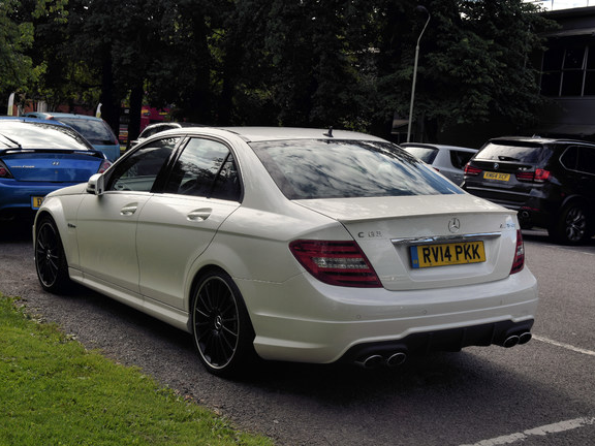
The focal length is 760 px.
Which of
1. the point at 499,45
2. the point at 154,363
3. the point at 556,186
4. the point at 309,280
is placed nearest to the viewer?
the point at 309,280

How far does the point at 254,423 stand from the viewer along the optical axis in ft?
12.7

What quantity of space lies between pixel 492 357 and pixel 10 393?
3221 millimetres

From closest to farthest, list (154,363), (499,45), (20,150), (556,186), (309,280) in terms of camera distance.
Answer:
1. (309,280)
2. (154,363)
3. (20,150)
4. (556,186)
5. (499,45)

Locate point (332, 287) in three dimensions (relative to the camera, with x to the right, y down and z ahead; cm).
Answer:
(18, 33, 393)

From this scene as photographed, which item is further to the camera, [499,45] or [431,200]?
[499,45]

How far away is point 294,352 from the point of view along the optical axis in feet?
13.3

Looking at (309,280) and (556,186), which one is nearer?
(309,280)

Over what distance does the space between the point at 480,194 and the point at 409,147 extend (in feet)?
13.9

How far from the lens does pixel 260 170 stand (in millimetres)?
4576

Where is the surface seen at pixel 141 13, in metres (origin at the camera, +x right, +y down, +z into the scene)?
(-7.81, -10.44, 37.78)

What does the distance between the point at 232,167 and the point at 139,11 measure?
35435 mm

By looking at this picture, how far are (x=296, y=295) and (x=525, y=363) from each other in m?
2.09

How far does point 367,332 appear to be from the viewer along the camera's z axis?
392cm

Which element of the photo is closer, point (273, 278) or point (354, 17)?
point (273, 278)

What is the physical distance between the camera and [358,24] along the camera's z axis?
33273mm

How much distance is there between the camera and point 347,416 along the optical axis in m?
4.05

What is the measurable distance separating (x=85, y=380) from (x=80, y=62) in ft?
138

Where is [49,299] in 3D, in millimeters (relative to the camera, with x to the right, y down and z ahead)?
(-2129, 659, 6479)

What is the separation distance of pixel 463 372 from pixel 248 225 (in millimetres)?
1791

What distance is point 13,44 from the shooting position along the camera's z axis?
2499cm

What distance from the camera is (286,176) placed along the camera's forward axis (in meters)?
4.53

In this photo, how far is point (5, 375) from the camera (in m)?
4.05
